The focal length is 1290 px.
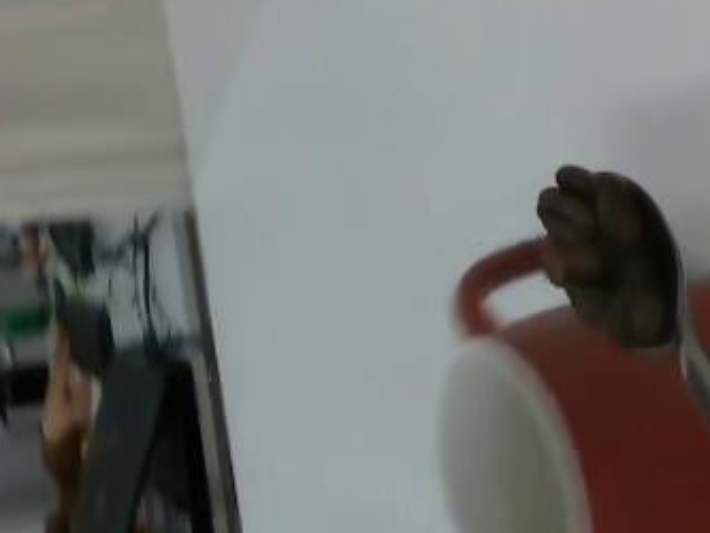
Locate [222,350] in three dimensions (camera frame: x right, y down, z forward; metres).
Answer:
(-0.094, 0.060, 0.919)

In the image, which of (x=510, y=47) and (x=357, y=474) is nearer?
(x=510, y=47)

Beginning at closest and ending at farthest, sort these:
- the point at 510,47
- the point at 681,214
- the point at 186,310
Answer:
the point at 681,214, the point at 510,47, the point at 186,310

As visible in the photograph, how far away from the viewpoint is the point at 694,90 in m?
0.364

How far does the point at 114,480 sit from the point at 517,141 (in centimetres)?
108.5

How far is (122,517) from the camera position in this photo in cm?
138.1

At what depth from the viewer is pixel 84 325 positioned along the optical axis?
1940 mm

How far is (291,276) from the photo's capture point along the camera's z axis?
2.427 ft

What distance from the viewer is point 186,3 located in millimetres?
857

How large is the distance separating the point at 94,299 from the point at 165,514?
43.6cm

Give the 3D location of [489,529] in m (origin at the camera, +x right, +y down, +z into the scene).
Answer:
(0.036, 0.070, 0.341)

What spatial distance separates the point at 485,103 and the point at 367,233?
147 mm

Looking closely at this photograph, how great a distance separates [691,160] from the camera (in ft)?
1.213

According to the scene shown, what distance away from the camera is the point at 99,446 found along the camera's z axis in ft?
5.151

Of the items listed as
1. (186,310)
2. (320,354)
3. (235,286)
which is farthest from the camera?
(186,310)

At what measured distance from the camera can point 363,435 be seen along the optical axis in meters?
0.665

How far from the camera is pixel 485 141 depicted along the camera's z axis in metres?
0.487

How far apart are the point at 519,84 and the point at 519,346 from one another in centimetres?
17.6

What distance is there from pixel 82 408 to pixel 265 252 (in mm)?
1355

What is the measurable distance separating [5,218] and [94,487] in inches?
27.77

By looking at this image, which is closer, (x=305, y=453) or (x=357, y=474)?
(x=357, y=474)

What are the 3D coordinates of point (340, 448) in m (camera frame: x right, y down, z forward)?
(-0.008, 0.100, 0.705)
